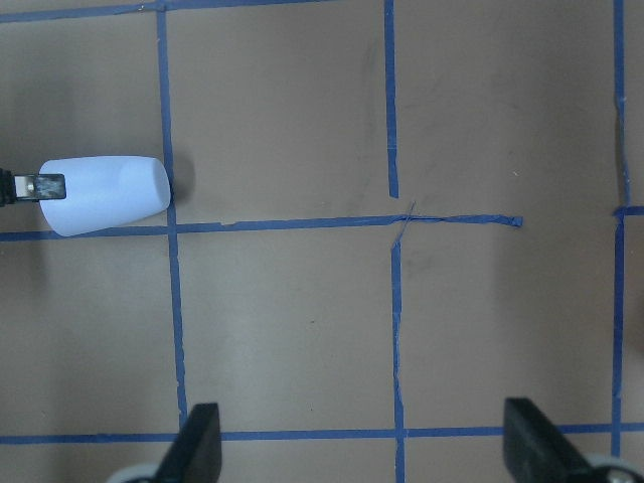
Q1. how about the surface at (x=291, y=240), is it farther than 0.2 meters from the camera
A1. yes

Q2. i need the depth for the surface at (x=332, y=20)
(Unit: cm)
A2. 48.7 centimeters

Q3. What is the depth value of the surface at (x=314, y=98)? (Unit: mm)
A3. 495 millimeters

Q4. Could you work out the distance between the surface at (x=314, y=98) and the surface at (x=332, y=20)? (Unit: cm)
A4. 8.1 centimeters

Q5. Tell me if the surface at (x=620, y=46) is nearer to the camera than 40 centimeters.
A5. no

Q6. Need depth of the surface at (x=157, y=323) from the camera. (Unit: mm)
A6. 523 millimeters

